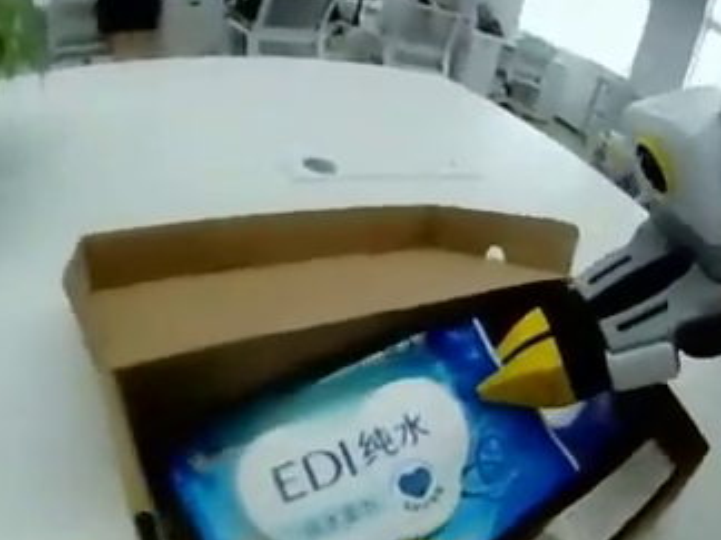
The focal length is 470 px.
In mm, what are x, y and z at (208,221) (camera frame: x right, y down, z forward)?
(-105, -36, 319)

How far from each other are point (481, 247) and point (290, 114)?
1.384 feet

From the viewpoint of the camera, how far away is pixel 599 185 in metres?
0.852

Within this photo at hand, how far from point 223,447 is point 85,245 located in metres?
0.177

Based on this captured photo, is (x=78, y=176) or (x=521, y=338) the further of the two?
(x=78, y=176)

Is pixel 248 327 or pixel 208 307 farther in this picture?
pixel 208 307

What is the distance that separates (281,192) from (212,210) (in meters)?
0.083

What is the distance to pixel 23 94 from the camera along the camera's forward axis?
0.636 m

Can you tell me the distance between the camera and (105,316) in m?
0.220

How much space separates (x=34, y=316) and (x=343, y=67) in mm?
959

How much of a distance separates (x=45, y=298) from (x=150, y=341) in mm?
170

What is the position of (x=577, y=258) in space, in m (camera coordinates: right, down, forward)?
(0.272, -0.023, 0.544)

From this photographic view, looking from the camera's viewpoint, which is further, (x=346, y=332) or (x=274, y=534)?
(x=346, y=332)

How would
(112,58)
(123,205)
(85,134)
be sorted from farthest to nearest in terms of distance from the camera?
1. (112,58)
2. (85,134)
3. (123,205)

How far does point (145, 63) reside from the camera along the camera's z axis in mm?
845

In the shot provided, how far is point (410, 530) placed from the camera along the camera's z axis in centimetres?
17.5

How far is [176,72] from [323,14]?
2.039m

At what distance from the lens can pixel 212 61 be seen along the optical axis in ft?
2.978

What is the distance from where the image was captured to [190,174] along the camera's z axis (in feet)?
1.550

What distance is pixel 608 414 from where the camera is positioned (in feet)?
0.823

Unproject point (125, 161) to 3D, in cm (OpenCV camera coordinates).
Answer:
(-25.5, -13.1, 47.4)

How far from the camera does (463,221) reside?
40.2cm

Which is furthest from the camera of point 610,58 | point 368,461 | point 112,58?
point 610,58
